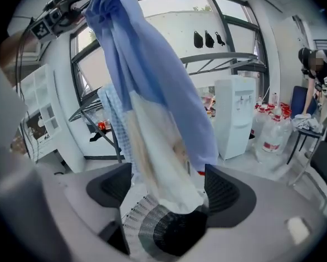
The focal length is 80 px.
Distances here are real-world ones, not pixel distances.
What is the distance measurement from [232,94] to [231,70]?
2.640ft

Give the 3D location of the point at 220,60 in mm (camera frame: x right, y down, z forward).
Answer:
(808, -978, 811)

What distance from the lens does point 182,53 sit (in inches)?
32.68

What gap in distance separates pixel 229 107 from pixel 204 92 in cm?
69.3

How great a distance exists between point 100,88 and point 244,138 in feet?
3.981

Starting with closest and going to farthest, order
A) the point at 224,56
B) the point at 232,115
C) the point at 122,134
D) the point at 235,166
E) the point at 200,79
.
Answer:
the point at 224,56
the point at 122,134
the point at 232,115
the point at 235,166
the point at 200,79

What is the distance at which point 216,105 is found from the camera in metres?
0.764

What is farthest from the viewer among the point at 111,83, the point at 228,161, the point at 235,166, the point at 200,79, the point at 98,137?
the point at 98,137

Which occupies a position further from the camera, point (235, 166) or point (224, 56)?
point (235, 166)

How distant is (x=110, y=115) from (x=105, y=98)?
0.258 ft

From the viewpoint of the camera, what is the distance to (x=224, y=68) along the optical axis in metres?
0.451

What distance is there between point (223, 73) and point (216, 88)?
0.572 meters

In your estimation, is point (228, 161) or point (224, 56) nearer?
point (224, 56)

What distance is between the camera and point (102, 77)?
1054 millimetres

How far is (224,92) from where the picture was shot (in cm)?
57.6

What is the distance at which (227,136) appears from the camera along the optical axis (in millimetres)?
693

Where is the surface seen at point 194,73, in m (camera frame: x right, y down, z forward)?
(0.239, -0.456, 0.552)

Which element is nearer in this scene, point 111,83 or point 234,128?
point 111,83

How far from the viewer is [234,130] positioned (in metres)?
0.624

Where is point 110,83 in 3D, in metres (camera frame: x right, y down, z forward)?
(-0.231, -0.196, 0.300)

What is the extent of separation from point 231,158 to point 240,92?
2.367 ft

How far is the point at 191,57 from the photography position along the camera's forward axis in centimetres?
20.9

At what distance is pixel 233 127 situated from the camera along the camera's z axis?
0.612 metres
